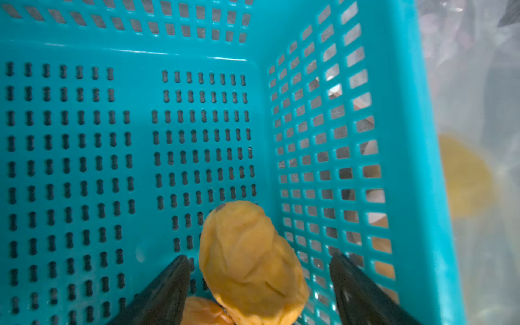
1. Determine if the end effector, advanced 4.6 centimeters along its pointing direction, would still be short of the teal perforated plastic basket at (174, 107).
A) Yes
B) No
A)
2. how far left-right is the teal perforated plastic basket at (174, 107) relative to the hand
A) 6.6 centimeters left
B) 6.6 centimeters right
A)
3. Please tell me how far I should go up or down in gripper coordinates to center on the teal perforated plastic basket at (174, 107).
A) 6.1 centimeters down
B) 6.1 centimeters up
B)
